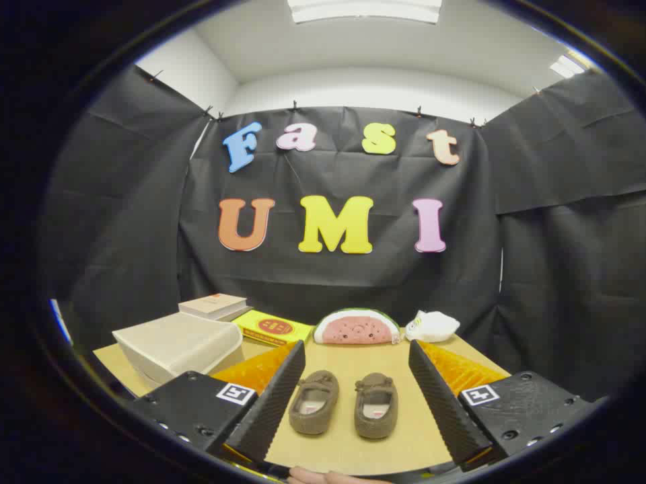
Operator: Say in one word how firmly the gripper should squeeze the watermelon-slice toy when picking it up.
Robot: Gently
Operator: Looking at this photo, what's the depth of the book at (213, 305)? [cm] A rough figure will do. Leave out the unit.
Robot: 74
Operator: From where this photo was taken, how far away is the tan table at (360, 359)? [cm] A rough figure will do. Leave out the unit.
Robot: 57
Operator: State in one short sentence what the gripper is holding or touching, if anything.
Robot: The gripper is open and isn't holding anything.
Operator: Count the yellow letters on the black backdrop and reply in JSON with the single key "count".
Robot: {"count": 2}
